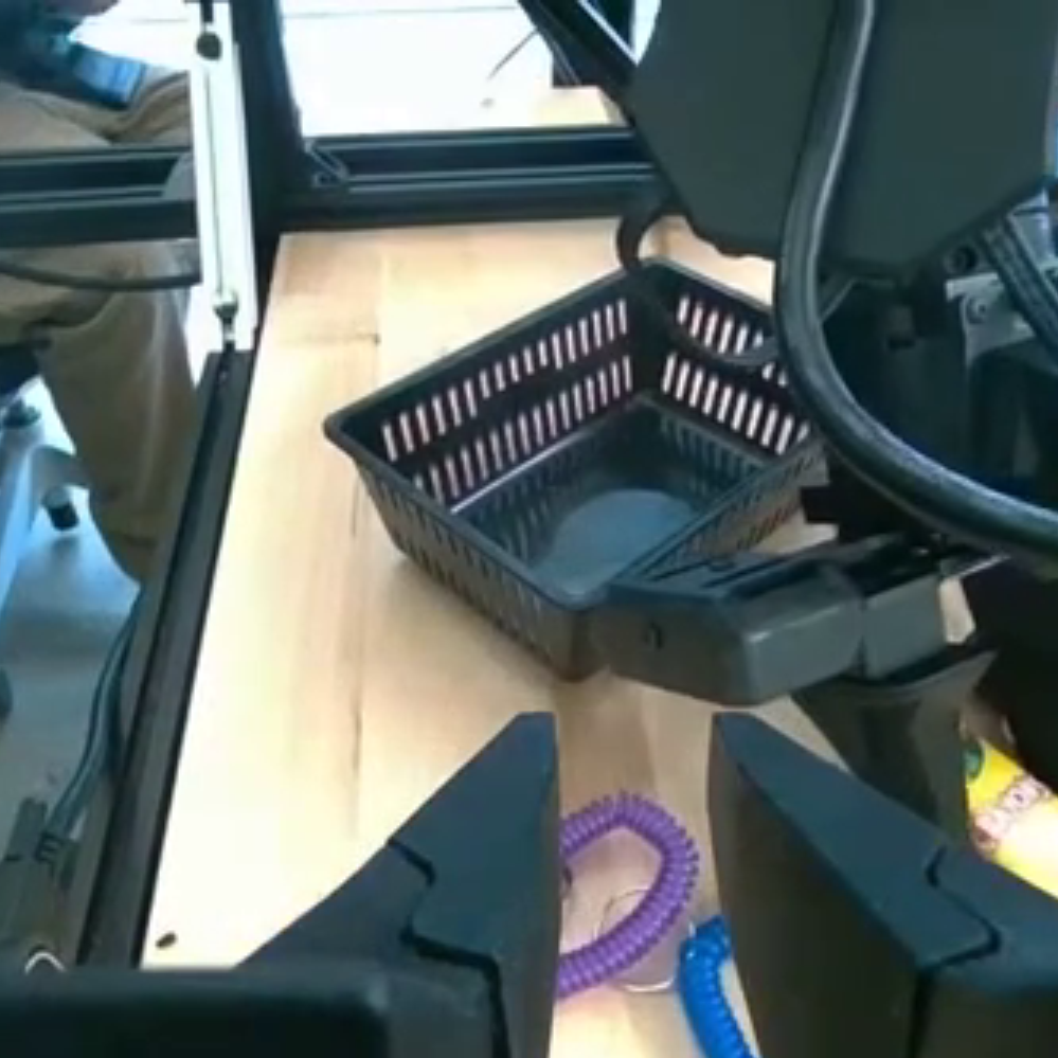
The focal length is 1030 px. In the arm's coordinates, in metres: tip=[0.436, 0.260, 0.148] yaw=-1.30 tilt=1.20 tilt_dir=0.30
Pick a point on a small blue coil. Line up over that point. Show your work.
Small blue coil: at (700, 957)
Where the gripper would land: below the image
Offset right in the image ≈ 0.013 m
Offset up in the image ≈ 0.049 m
Image right, in the arm's axes = (cos(yaw), sin(yaw)) = (cos(-1.30), sin(-1.30)) = (0.267, -0.964)
Image up, in the arm's axes = (-sin(yaw), cos(yaw)) = (0.964, 0.267)
Move = offset right * image right + offset up * image up = 0.013 * (0.267, -0.964) + 0.049 * (0.964, 0.267) = (0.051, 0.001) m
New position = tip + move = (0.436, 0.260) + (0.051, 0.001) = (0.487, 0.261) m
Distance to move = sqrt(0.051^2 + 0.001^2) = 0.051 m
Lined up before the move (within 0.02 m)? 0.051 >= 0.02, so no
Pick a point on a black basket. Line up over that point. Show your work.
Black basket: at (573, 459)
Where the gripper would land: below the image
Offset right in the image ≈ -0.015 m
Offset up in the image ≈ 0.245 m
Image right, in the arm's axes = (cos(yaw), sin(yaw)) = (cos(-1.30), sin(-1.30)) = (0.267, -0.964)
Image up, in the arm's axes = (-sin(yaw), cos(yaw)) = (0.964, 0.267)
Move = offset right * image right + offset up * image up = -0.015 * (0.267, -0.964) + 0.245 * (0.964, 0.267) = (0.232, 0.080) m
New position = tip + move = (0.436, 0.260) + (0.232, 0.080) = (0.668, 0.340) m
Distance to move = sqrt(0.232^2 + 0.080^2) = 0.245 m
Lined up before the move (within 0.02 m)? 0.245 >= 0.02, so no
